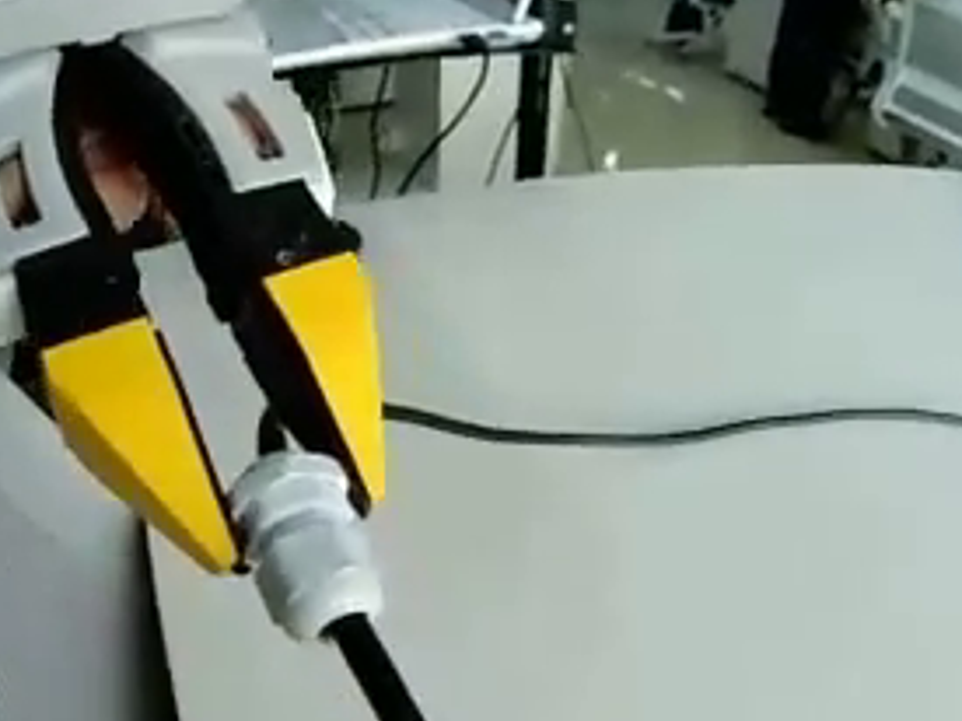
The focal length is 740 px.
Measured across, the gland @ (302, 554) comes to 2.2cm.
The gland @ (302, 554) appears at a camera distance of 12.1cm.
